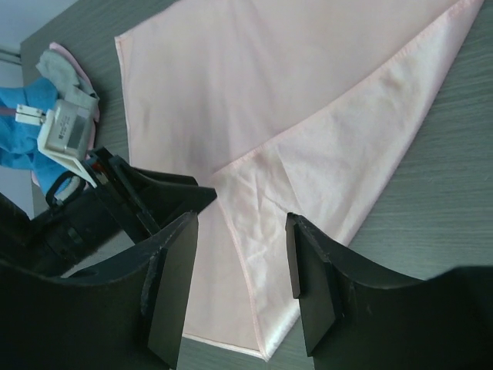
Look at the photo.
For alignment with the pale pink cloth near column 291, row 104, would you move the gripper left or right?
right

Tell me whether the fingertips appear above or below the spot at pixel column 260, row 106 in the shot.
below

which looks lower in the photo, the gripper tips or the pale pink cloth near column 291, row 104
the gripper tips

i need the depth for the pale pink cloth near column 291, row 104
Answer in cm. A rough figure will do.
33cm

